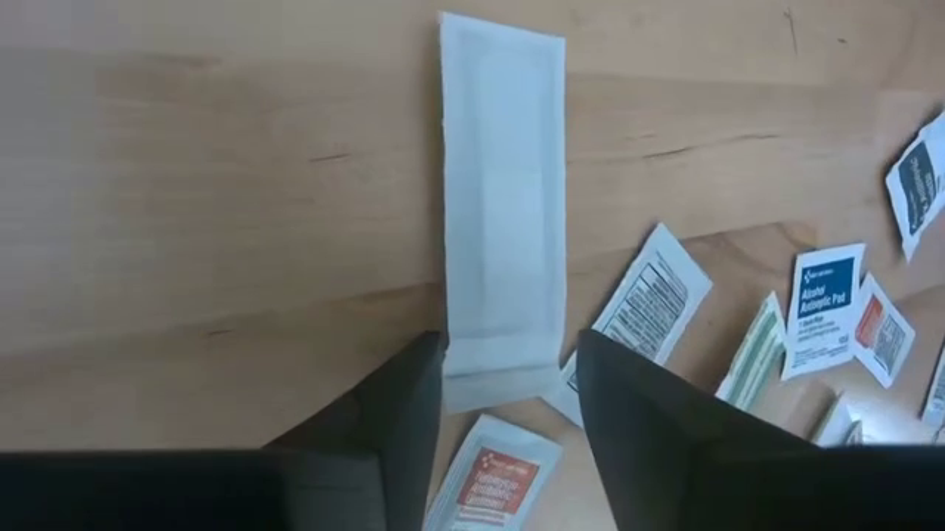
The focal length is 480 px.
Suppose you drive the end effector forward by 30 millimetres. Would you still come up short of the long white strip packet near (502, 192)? no
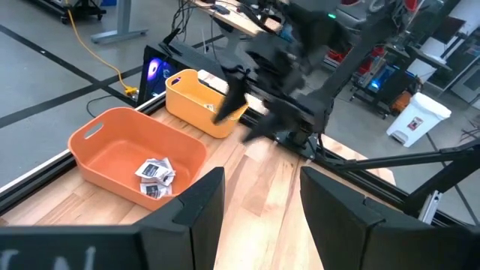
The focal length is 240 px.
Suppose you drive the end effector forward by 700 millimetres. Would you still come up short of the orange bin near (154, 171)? no
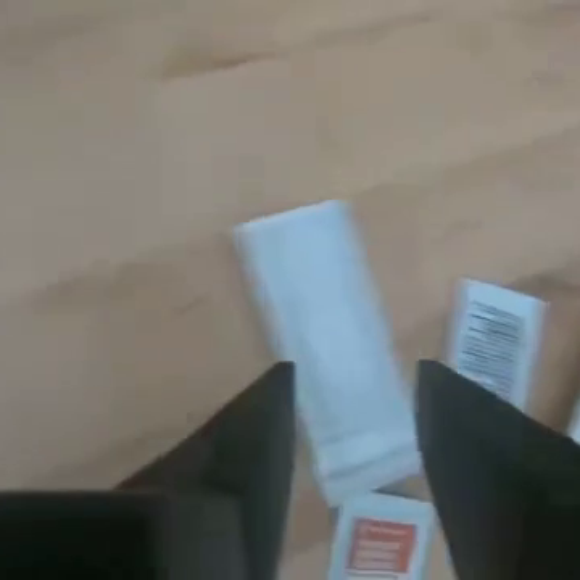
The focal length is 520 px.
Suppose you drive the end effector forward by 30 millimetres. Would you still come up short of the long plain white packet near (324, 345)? yes
